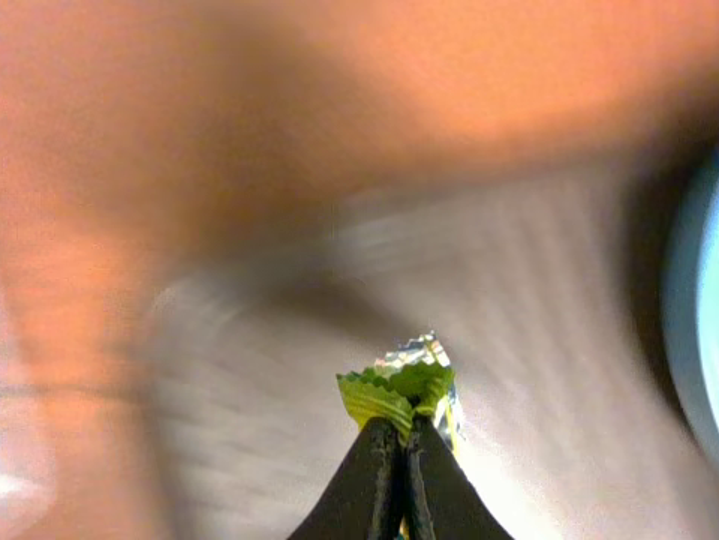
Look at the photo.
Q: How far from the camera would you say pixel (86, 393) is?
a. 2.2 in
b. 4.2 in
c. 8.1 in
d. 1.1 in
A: c.
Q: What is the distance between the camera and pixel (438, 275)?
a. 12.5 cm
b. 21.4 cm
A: b.
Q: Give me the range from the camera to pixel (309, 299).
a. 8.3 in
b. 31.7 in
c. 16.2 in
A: a.
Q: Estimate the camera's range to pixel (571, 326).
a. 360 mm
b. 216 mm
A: b.
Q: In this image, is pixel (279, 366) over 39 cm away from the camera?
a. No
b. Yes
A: a.
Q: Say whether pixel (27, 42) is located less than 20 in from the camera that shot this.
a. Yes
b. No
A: a.
